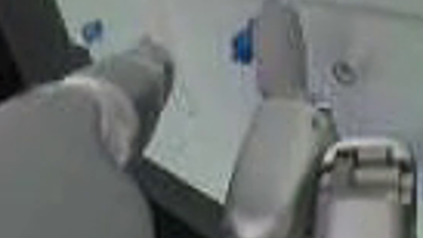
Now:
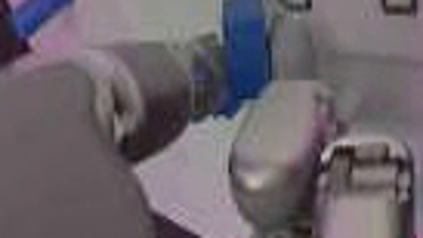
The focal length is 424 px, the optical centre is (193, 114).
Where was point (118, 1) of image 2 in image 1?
out of view
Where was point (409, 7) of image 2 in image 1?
out of view
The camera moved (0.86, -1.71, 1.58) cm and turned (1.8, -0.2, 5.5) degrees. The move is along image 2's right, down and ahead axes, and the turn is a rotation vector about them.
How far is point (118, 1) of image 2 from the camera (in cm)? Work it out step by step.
Same point in image 1: out of view, so can't triangulate
Estimated depth ≈ 22.4 cm
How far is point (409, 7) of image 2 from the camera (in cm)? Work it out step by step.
Same point in image 1: out of view, so can't triangulate
Estimated depth ≈ 11.2 cm
